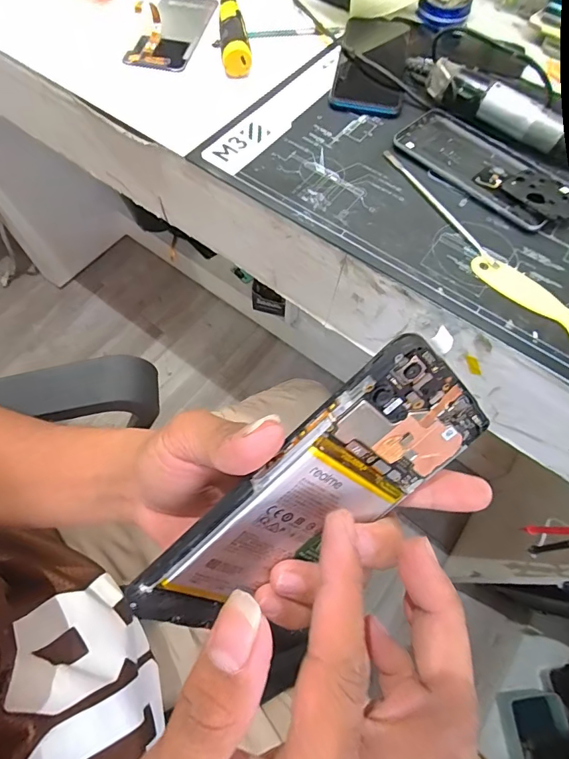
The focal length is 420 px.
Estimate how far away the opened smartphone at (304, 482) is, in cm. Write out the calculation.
Opposite edges: (141, 618), (434, 350)
True span parallel to the image plane ≈ 16.5 cm
Apparent span = √((434 − 141)² + (618 − 350)²) = 397 px
Distance from the camera = focal length × true span ÷ apparent span = 420 × 16.5 ÷ 397 = 17.5 cm
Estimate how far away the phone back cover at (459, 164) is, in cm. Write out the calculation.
Opposite edges: (398, 132), (546, 224)
True span parallel to the image plane ≈ 16.8 cm
Apparent span = √((546 − 398)² + (224 − 132)²) = 174 px
Distance from the camera = focal length × true span ÷ apparent span = 420 × 16.8 ÷ 174 = 40.6 cm
